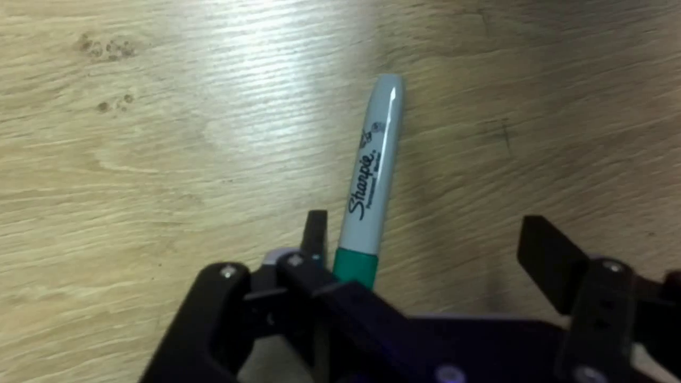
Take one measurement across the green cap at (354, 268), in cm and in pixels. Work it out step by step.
Physical span ~ 2.0 cm
Edge pixels: (334, 263), (375, 273)
Span in the image = sqrt((375 - 334)**2 + (273 - 263)**2) = 42 px
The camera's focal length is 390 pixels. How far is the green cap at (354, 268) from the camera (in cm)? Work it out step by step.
Depth = focal length * physical span / span in the image = 390 * 2.0 / 42 = 18.6 cm
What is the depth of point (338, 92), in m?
0.197
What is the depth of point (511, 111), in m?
0.209
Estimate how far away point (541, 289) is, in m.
0.142
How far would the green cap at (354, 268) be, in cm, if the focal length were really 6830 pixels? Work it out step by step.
Depth = focal length * physical span / span in the image = 6830 * 2.0 / 42 = 325.2 cm
